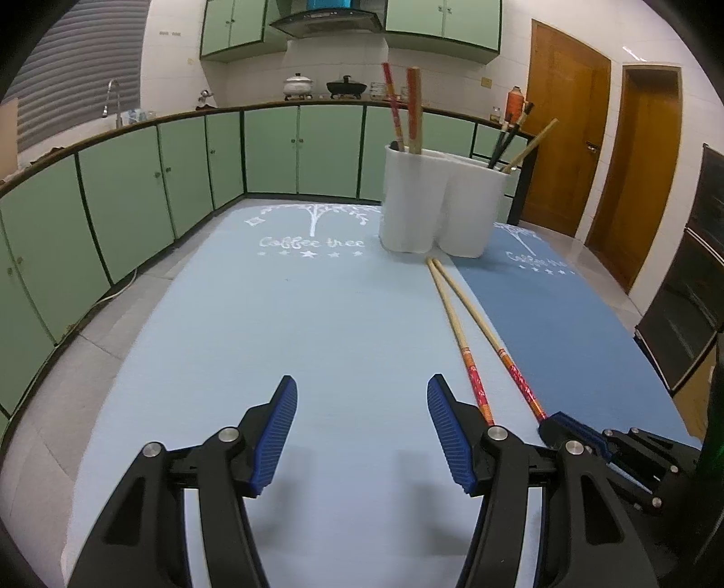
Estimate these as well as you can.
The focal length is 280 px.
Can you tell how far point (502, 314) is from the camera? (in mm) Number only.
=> 256
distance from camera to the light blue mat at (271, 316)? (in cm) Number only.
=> 22.8
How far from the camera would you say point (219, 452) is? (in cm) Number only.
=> 6.2
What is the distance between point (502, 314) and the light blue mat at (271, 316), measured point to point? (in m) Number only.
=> 0.222
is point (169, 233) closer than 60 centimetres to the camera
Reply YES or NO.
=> NO
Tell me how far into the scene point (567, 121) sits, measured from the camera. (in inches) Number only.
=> 59.6
